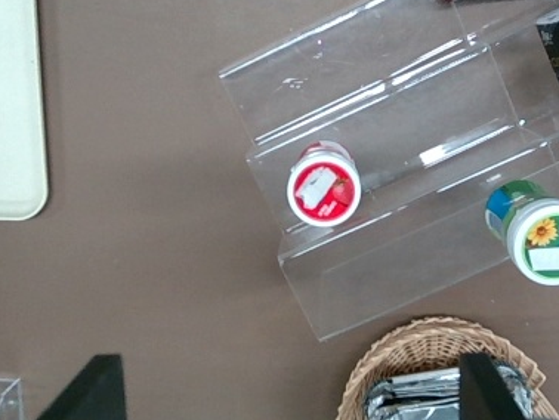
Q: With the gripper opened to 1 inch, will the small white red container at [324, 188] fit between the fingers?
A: no
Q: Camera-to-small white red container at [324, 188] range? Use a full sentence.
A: In this image, the depth of the small white red container at [324, 188] is roughly 16.0 inches.
